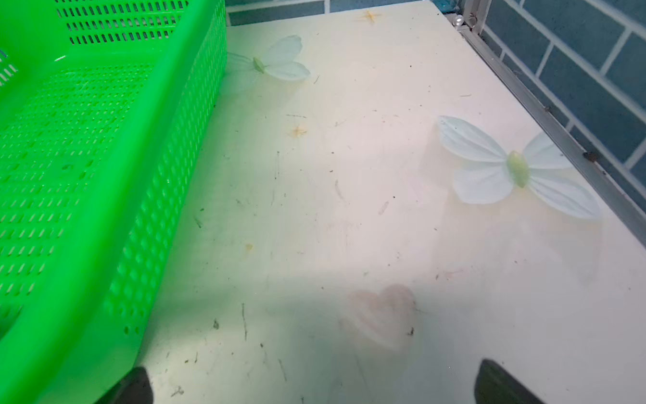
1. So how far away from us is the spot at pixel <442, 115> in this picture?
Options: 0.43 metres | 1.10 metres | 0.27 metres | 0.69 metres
0.27 metres
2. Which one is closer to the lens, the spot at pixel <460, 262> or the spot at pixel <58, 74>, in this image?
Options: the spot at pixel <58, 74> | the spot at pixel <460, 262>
the spot at pixel <460, 262>
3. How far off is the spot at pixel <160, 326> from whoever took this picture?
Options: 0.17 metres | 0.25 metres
0.17 metres
